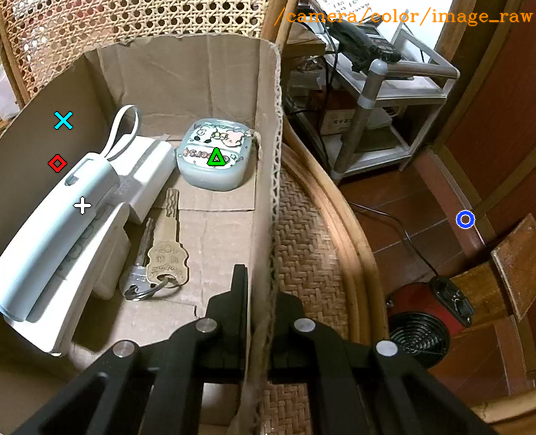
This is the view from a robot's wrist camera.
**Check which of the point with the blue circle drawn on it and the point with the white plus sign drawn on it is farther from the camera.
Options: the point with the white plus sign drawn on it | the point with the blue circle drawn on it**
the point with the blue circle drawn on it

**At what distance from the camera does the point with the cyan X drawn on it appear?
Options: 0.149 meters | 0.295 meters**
0.149 meters

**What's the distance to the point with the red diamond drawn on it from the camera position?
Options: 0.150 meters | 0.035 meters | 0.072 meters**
0.150 meters

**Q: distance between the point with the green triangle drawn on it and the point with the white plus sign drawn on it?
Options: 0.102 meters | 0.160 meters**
0.102 meters

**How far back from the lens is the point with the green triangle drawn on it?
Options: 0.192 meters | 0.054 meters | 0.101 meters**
0.192 meters

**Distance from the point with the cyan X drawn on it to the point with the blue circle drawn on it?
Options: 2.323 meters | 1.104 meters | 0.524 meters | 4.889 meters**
1.104 meters

